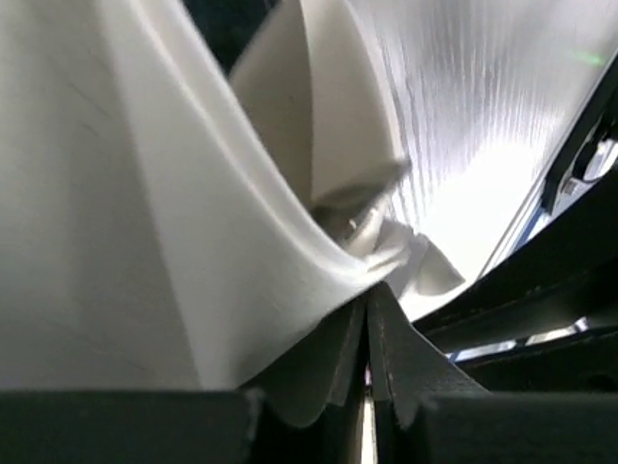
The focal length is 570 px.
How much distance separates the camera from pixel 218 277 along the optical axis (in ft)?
0.348

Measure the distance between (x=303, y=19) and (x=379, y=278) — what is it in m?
0.070

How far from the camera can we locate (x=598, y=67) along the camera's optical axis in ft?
1.168

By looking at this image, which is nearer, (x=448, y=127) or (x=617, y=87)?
(x=448, y=127)

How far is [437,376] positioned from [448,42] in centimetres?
9.6

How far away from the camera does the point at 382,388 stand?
78 mm

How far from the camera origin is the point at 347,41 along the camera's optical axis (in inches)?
3.99

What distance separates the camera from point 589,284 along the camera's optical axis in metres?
0.140

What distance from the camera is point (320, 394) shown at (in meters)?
0.076

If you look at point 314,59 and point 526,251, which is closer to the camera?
point 314,59

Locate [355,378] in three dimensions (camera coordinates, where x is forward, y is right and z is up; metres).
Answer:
(0.083, 0.006, -0.021)

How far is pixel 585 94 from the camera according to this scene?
1.188 feet

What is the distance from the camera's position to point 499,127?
22.5cm

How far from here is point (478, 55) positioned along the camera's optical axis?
0.168 meters

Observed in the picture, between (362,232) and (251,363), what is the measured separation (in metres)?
0.039

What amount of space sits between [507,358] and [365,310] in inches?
2.36

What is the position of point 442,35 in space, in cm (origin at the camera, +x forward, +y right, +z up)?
(14.0, 3.3, 4.9)

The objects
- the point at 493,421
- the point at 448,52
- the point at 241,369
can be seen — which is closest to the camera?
the point at 493,421

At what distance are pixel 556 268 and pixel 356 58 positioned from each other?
79mm

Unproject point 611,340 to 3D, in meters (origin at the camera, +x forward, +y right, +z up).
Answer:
(0.131, 0.072, -0.026)

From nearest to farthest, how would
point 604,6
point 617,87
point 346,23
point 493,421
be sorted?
point 493,421, point 346,23, point 604,6, point 617,87

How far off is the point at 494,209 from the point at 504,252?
10.6 cm

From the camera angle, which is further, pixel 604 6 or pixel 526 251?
pixel 604 6
